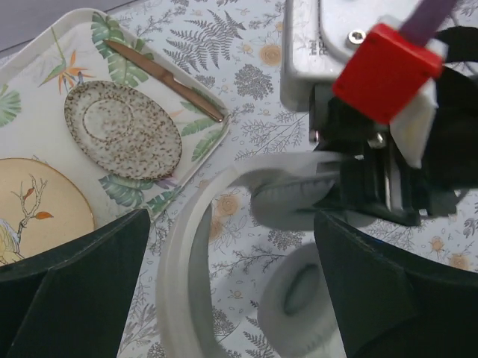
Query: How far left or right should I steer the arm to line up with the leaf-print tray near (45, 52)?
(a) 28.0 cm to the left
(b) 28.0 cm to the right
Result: (a)
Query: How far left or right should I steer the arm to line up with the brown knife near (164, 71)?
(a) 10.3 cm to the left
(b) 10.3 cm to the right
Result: (a)
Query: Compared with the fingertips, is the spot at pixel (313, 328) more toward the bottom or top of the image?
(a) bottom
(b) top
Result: (a)
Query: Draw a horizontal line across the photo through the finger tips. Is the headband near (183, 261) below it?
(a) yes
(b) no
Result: (a)
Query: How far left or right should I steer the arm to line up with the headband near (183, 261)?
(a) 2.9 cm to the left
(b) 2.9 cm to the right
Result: (a)
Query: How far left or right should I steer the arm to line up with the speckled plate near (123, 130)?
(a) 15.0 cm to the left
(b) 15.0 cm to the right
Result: (a)
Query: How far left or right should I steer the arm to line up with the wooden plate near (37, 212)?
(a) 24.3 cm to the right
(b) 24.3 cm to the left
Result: (b)
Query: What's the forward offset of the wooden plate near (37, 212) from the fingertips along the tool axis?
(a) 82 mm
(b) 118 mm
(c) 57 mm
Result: (b)
